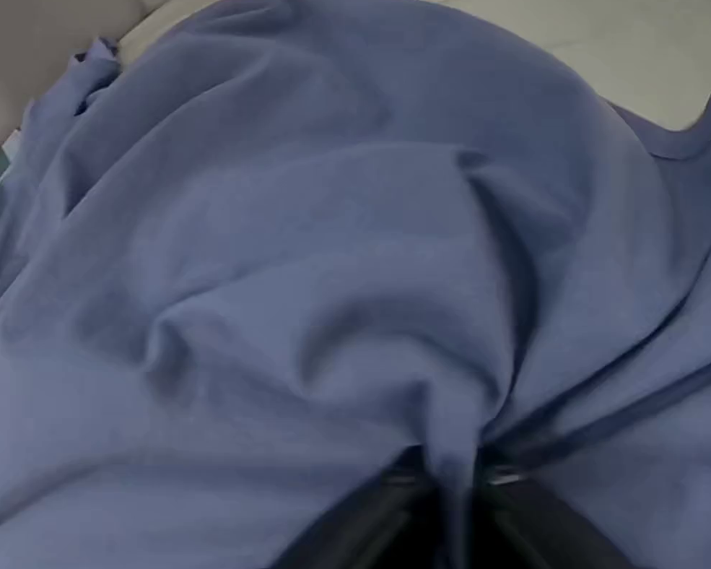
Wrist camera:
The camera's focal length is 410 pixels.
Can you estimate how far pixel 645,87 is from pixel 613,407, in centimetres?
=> 15.2 cm.
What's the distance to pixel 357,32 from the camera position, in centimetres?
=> 16.0 cm.
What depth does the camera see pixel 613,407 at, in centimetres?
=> 10.0 cm.
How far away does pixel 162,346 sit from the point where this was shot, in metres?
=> 0.134 m.
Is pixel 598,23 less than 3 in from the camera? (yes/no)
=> No.
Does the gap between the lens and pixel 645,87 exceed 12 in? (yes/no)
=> No.
